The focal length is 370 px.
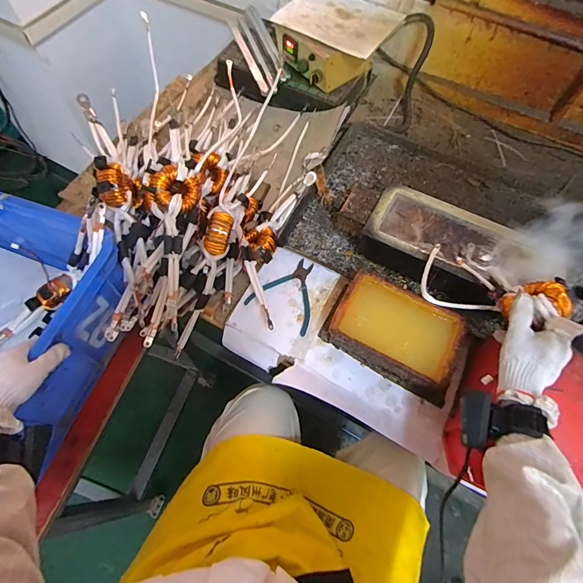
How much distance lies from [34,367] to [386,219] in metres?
0.596

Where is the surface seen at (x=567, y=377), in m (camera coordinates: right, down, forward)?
(0.396, 0.123, 0.530)

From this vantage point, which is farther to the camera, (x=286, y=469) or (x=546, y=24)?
(x=546, y=24)

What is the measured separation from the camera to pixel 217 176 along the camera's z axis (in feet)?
2.326

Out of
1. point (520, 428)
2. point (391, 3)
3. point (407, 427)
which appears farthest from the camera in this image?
point (391, 3)

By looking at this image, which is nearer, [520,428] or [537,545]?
[537,545]

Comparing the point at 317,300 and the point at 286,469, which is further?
the point at 317,300

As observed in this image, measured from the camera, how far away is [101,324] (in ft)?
2.175

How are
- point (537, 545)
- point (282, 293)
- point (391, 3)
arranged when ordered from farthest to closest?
point (391, 3)
point (282, 293)
point (537, 545)

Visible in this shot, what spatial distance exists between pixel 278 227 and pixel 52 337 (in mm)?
430

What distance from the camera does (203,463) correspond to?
0.616 metres

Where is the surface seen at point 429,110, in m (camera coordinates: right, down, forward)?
(0.352, -0.461, 0.938)

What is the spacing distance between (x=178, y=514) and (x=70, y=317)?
33.7 cm

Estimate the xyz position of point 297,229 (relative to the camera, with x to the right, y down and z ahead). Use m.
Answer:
(0.012, -0.127, 0.756)

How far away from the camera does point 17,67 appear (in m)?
1.186

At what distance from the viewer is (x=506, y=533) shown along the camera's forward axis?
354mm

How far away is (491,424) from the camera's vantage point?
1.475 feet

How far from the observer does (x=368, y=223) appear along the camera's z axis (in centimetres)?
66.4

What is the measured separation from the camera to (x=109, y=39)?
1.200m

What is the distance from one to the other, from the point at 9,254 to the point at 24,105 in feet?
2.956

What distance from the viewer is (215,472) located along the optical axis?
0.584 metres

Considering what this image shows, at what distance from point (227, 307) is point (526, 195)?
0.681 meters

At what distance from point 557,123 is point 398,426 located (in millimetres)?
838
